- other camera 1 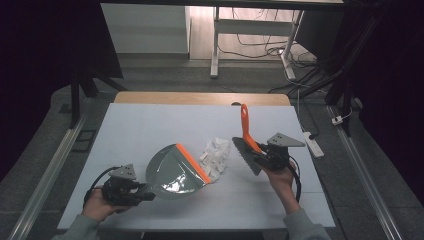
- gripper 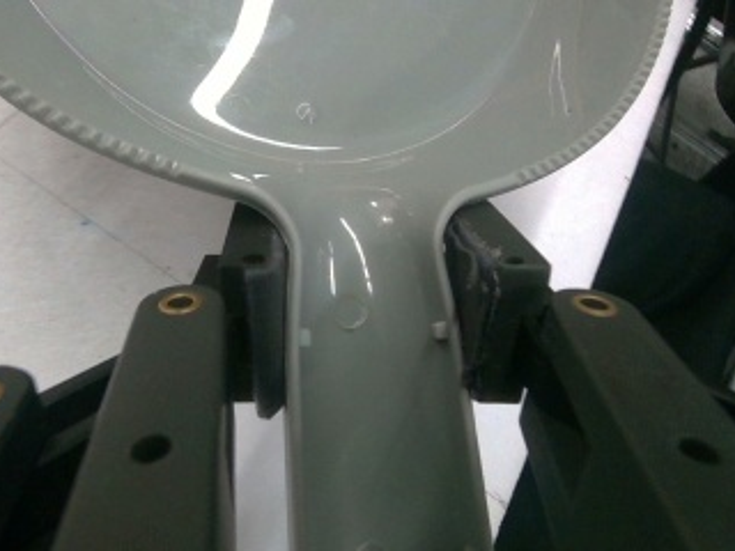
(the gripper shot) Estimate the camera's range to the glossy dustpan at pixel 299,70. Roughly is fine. 112mm
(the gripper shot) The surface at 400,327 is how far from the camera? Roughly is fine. 92mm
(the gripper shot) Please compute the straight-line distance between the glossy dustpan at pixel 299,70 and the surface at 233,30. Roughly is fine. 18mm
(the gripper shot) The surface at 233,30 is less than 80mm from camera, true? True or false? False
